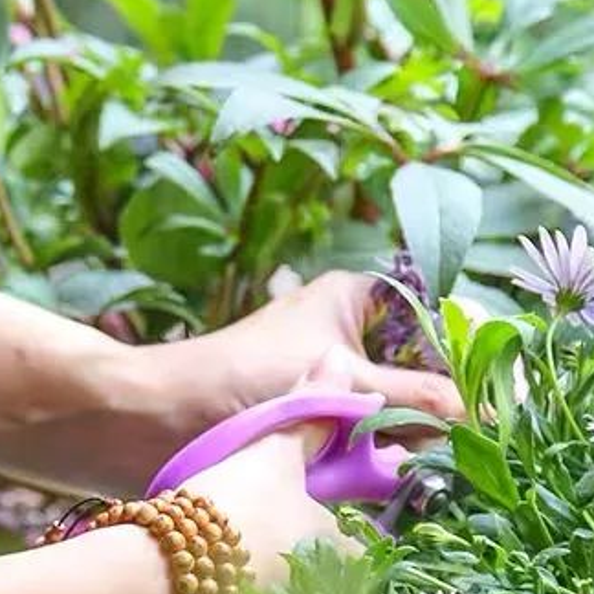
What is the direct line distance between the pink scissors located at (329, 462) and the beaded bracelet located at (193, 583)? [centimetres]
7.0 centimetres
